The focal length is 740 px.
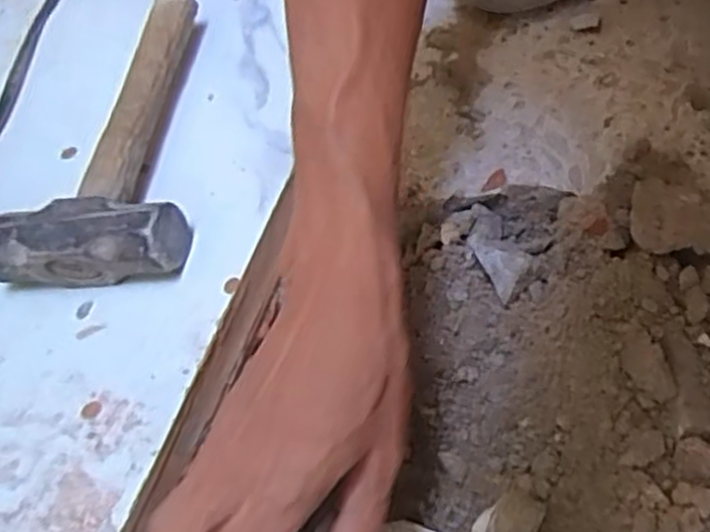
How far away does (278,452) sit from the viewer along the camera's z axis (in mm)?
342

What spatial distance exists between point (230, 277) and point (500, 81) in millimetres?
227

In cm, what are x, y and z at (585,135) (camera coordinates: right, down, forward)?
(15.3, -8.7, 46.9)

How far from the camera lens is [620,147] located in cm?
45.6

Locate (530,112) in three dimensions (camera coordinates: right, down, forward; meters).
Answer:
(0.120, -0.107, 0.492)

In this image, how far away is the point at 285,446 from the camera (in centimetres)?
34.1

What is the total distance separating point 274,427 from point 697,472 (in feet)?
0.657

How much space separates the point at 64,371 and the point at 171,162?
0.464 ft

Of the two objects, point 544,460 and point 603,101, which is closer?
point 544,460

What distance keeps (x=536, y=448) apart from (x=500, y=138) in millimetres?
204

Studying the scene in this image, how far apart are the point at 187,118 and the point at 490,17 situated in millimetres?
230

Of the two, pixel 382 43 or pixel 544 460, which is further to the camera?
pixel 544 460

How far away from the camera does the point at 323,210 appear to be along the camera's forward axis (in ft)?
1.159

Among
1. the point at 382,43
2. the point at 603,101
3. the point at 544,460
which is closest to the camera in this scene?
the point at 382,43

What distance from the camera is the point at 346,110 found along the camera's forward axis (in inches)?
13.66

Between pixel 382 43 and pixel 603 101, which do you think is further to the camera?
pixel 603 101

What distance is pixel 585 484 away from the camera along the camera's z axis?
14.94 inches

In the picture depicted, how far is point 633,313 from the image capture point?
398 millimetres

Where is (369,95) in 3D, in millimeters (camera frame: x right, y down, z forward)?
(7, -81, 348)

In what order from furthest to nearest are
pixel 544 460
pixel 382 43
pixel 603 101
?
pixel 603 101 → pixel 544 460 → pixel 382 43

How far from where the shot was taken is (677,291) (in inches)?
15.83

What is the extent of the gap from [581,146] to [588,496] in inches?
8.58

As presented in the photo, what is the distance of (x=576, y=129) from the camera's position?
47.3 cm
